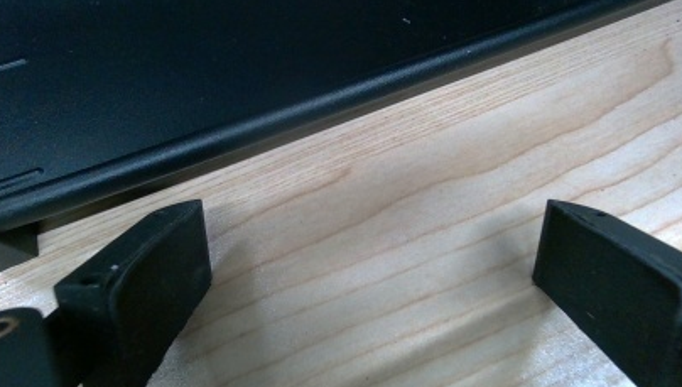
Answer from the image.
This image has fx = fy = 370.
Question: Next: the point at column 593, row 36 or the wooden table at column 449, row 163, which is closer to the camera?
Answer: The wooden table at column 449, row 163 is closest.

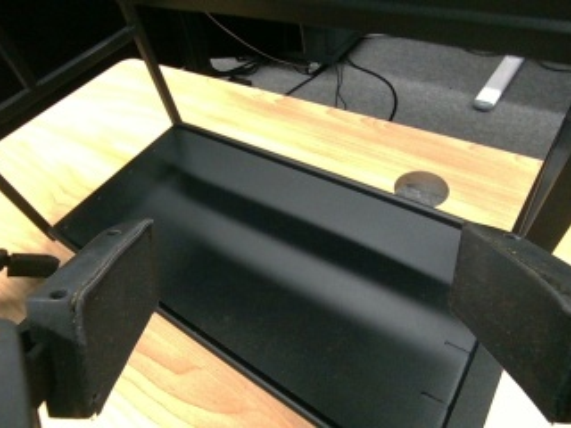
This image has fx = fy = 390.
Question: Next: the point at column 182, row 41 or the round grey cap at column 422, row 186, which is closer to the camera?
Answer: The round grey cap at column 422, row 186 is closest.

